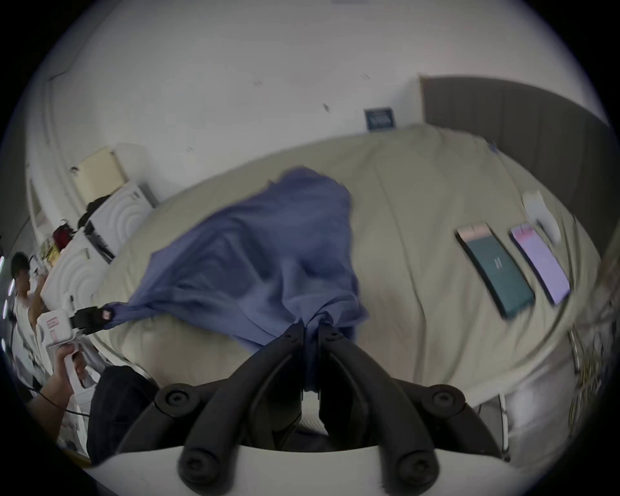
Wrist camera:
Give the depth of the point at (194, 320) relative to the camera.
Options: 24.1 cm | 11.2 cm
24.1 cm

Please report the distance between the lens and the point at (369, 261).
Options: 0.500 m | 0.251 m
0.251 m

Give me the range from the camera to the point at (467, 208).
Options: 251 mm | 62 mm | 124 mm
251 mm

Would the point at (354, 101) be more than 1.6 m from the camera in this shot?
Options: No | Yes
No

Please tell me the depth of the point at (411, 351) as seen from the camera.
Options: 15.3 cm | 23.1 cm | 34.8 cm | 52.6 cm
15.3 cm

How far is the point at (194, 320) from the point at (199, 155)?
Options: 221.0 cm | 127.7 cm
127.7 cm

